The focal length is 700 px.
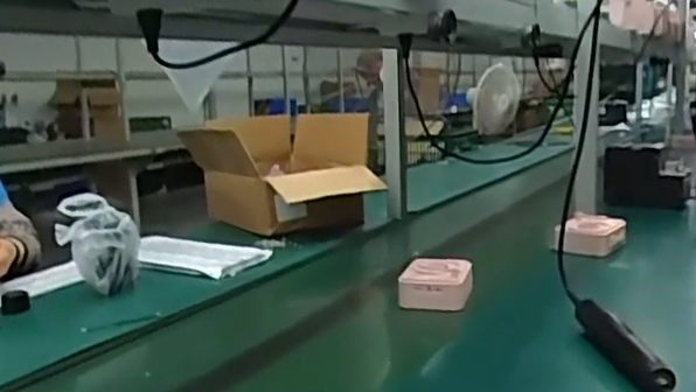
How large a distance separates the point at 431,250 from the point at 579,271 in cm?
38.3

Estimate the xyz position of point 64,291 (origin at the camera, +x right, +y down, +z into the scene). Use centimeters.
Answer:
(-46.4, 15.6, 114.0)

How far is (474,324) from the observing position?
0.94 metres

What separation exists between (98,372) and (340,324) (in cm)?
43.4

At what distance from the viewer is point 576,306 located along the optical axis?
0.91 metres

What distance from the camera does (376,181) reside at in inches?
59.47

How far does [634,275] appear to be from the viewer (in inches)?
49.81

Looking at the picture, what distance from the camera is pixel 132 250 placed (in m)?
1.15

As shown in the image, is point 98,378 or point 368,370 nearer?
point 368,370

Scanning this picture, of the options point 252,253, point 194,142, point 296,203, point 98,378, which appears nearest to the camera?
point 98,378

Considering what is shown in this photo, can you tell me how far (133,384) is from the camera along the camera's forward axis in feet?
3.72

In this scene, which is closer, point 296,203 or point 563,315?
point 563,315

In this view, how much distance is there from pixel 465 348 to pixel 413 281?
0.556 feet

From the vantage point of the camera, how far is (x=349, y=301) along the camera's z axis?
1.02 metres

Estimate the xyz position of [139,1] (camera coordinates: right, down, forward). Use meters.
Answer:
(-0.203, -0.190, 0.678)

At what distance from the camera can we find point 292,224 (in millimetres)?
1497

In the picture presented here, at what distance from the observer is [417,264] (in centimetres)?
107.1

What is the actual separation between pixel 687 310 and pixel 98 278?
1.12 m

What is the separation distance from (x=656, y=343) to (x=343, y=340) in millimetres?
796

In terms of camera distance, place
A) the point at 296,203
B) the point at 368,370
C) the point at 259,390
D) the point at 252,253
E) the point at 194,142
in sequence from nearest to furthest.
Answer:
the point at 259,390
the point at 368,370
the point at 252,253
the point at 296,203
the point at 194,142

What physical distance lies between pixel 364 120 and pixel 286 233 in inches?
13.42

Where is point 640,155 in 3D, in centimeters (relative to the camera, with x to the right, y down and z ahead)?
(67.5, -9.3, 160.5)

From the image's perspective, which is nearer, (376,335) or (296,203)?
(376,335)
